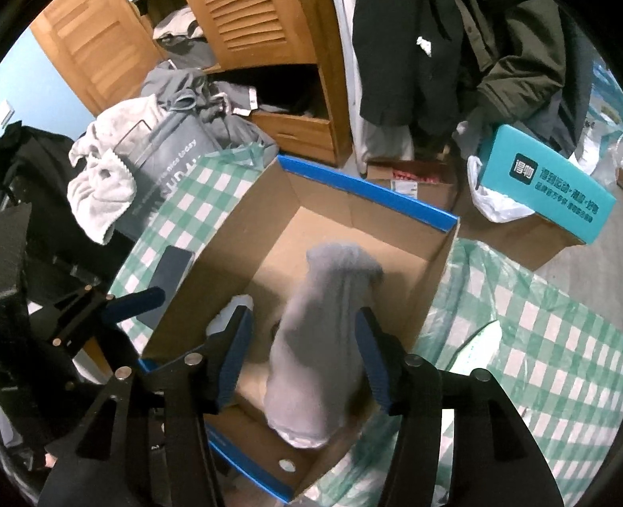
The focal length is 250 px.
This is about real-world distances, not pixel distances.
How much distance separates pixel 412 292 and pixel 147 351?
1.086 feet

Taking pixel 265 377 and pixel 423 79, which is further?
pixel 423 79

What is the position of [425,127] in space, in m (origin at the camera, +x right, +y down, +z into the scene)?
(0.247, -0.268, 0.435)

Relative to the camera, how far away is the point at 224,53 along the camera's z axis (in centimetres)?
56.4

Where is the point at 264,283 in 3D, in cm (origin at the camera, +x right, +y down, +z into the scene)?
(-6.6, 4.2, 34.3)

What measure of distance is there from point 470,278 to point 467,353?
94 mm

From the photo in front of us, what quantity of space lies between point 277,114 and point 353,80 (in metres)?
0.38

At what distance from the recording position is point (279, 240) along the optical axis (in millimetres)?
367

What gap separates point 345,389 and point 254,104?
3.039ft

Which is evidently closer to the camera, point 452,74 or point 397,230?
point 397,230

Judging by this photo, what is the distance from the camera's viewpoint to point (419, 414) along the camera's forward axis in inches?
2.05

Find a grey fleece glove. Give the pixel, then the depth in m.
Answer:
[324, 344], 0.213 m

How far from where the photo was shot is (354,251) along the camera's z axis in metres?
0.26

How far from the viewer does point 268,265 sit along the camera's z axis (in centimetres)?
35.3

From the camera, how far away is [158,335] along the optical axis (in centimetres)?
23.1

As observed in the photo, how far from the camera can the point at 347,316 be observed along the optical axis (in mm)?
229

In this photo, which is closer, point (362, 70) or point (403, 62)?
point (403, 62)

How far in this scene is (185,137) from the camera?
0.48m
